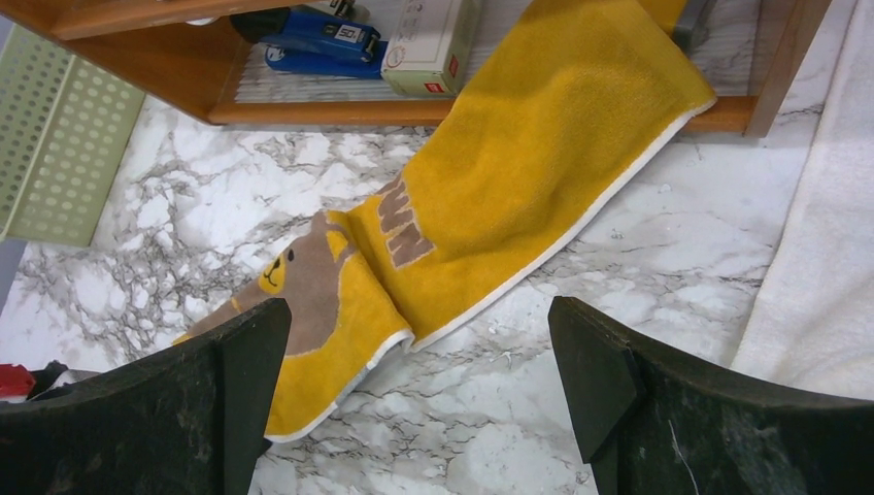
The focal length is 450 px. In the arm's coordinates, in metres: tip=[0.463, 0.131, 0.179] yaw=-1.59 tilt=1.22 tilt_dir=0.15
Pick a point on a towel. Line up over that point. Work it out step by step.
Towel: pixel (583, 92)
Spot straight below the gripper: (535, 345)
Offset right in the picture ~ 0.055 m
Offset up in the picture ~ 0.123 m
Picture right, in the arm's axes = (cos(yaw), sin(yaw)) = (cos(-1.59), sin(-1.59)) = (-0.019, -1.000)
Picture up, in the arm's axes = (-sin(yaw), cos(yaw)) = (1.000, -0.019)
Move = offset right * picture right + offset up * picture up = 0.055 * (-0.019, -1.000) + 0.123 * (1.000, -0.019) = (0.122, -0.057) m
Target = tip + move = (0.463, 0.131) + (0.122, -0.057) = (0.585, 0.074) m
Distance to move = sqrt(0.122**2 + (-0.057)**2) = 0.135 m
Lined up before the move (within 0.02 m)? 0.135 >= 0.02, so no
